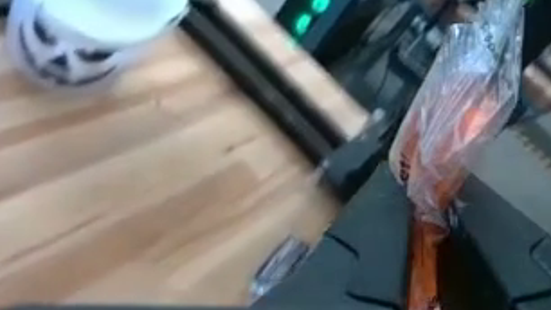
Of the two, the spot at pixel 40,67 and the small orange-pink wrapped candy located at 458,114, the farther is the spot at pixel 40,67.
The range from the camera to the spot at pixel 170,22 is 0.549 m.
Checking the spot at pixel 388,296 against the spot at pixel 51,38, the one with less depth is the spot at pixel 388,296.
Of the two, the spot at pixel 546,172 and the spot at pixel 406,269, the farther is the spot at pixel 546,172.
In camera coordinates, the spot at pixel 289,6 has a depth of 2.300 m.
